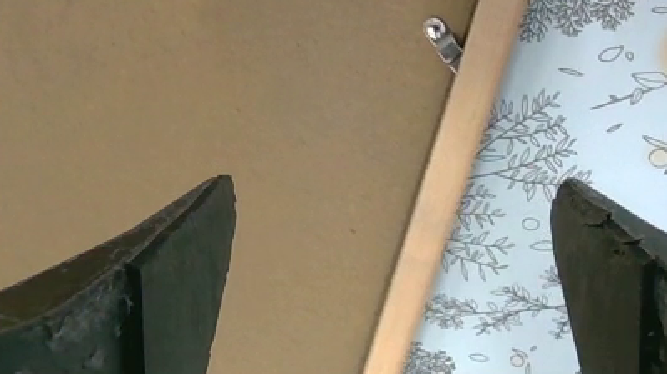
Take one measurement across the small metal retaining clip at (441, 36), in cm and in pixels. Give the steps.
True span ≈ 2.0 cm
Edge pixels: (429, 18), (459, 64)
Span in pixels = √((459 - 429)² + (64 - 18)²) = 55 px
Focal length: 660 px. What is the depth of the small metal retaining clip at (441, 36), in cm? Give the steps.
Depth = focal length · true span / span in pixels = 660 · 2.0 / 55 = 24.0 cm
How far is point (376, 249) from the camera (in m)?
0.273
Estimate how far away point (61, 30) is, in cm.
26.8
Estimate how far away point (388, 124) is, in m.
0.254
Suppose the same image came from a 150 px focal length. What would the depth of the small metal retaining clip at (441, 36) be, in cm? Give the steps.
Depth = focal length · true span / span in pixels = 150 · 2.0 / 55 = 5.5 cm
